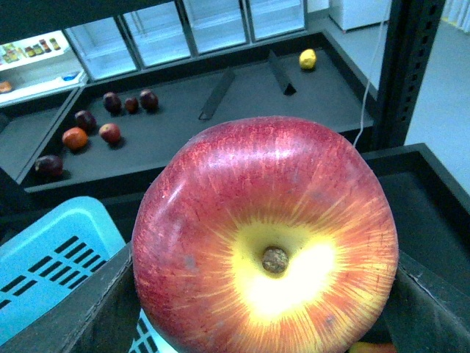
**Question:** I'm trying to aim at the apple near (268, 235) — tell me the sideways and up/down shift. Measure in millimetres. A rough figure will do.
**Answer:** Right 0 mm, up 23 mm.

